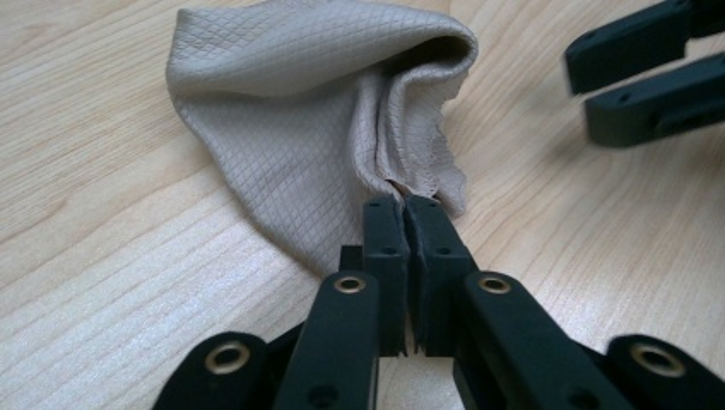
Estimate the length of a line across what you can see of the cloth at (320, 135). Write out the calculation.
Physical span ≈ 9.1 cm
Edges: (189, 125), (444, 146)
Apparent span = √((444 - 189)² + (146 - 125)²) = 256 px
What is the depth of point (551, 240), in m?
0.15
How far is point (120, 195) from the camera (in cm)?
13.4
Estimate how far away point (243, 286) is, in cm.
12.3
